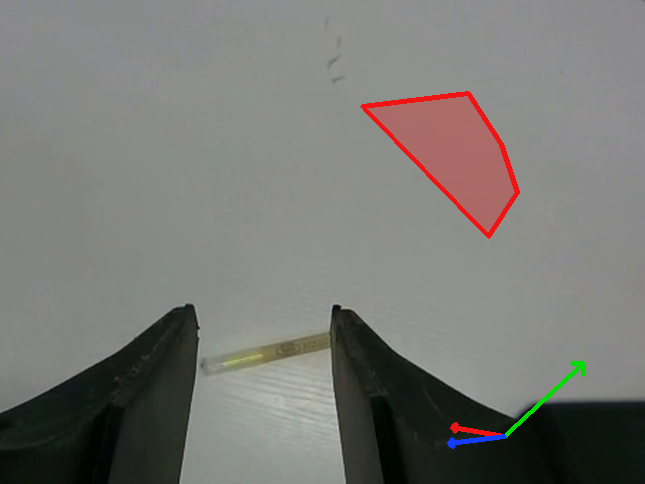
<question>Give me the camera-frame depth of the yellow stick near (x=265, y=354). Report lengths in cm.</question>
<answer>38.0 centimetres.</answer>
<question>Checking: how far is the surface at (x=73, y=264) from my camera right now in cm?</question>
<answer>36.0 centimetres.</answer>
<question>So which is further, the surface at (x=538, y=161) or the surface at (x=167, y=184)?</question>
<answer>The surface at (x=538, y=161).</answer>
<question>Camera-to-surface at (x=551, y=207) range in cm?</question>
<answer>49.3 centimetres.</answer>
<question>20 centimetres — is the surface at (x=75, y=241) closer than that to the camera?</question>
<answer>No.</answer>
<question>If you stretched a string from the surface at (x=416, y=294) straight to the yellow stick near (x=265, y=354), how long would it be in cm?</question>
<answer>12.7 centimetres.</answer>
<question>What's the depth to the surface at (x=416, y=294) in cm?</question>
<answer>42.9 centimetres.</answer>
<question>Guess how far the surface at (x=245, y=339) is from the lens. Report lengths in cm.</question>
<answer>37.9 centimetres.</answer>
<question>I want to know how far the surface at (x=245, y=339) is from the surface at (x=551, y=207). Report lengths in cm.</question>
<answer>29.1 centimetres.</answer>
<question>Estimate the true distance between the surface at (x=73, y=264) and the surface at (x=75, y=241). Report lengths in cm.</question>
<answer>1.6 centimetres.</answer>
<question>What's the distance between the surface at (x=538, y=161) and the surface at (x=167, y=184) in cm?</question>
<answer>32.3 centimetres.</answer>
